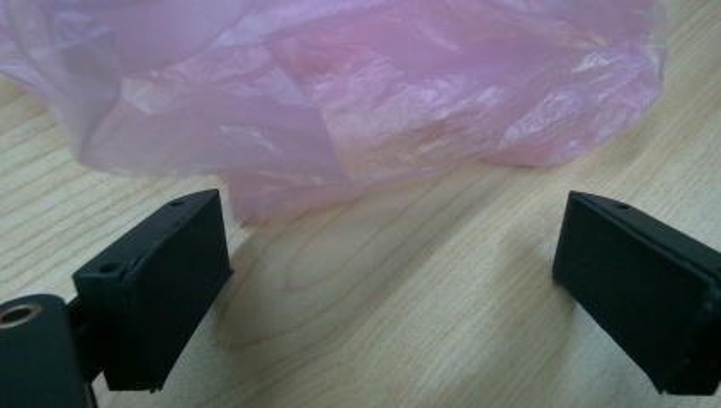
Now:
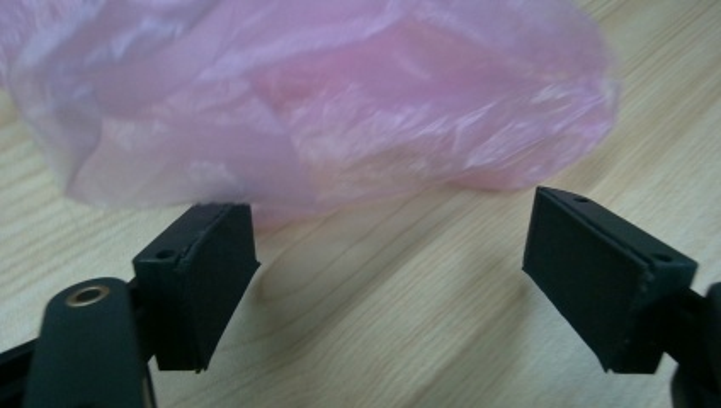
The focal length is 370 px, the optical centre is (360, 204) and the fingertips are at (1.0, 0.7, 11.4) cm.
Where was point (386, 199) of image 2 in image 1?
[417, 178]
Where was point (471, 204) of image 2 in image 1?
[507, 182]
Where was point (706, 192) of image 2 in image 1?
out of view
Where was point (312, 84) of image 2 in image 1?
[333, 57]
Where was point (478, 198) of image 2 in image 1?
[514, 174]
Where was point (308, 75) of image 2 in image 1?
[329, 48]
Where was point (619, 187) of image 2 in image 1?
[660, 161]
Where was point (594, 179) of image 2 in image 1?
[633, 152]
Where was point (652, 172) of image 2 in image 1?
[694, 144]
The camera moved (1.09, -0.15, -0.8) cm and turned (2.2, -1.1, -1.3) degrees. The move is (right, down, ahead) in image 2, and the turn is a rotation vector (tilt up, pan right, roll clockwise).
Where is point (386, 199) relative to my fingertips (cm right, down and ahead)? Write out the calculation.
In image 1: (417, 178)
Lens distortion: small
Without the rotation = (417, 178) rotated by (-2.2, 1.1, 1.3) degrees = (425, 194)
Parallax in x = 425 − 386 = 39 px
Pixels from centre = 425 − 360 = 65 px
Depth = (focal length × move right − pixels from centre × move ahead) ÷ parallax = (370 × 1.09 − 65 × (-0.8)) ÷ 39 = (403.3 − (-52)) ÷ 39 = 455.3 ÷ 39 = 11.7 cm
Right of the camera = (x − centre x) × depth ÷ focal length = (386 − 360) × 11.7 ÷ 370 = 0.8 cm
Down from the camera = (y − centre y) × depth ÷ focal length = (199 − 204) × 11.7 ÷ 370 = -0.2 cm
From the fingertips = (right, down, depth) − fingertips = (0.8, -0.2, 11.7) − (1.0, 0.7, 11.4) = (-0.2, -0.9, 0.3) cm
Between the fingers? maybe
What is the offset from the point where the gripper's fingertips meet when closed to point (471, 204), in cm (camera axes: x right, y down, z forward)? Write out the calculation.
In image 1: (507, 182)
Lens distortion: small
Without the rotation = (507, 182) rotated by (-2.2, 1.1, 1.3) degrees = (515, 200)
Parallax in x = 515 − 471 = 44 px
Pixels from centre = 515 − 360 = 155 px
Depth = (focal length × move right − pixels from centre × move ahead) ÷ parallax = (370 × 1.09 − 155 × (-0.8)) ÷ 44 = (403.3 − (-124)) ÷ 44 = 527.3 ÷ 44 = 12.0 cm
Right of the camera = (x − centre x) × depth ÷ focal length = (471 − 360) × 12.0 ÷ 370 = 3.6 cm
Down from the camera = (y − centre y) × depth ÷ focal length = (204 − 204) × 12.0 ÷ 370 = 0.0 cm
From the fingertips = (right, down, depth) − fingertips = (3.6, 0.0, 12.0) − (1.0, 0.7, 11.4) = (2.6, -0.7, 0.6) cm
Between the fingers? maybe
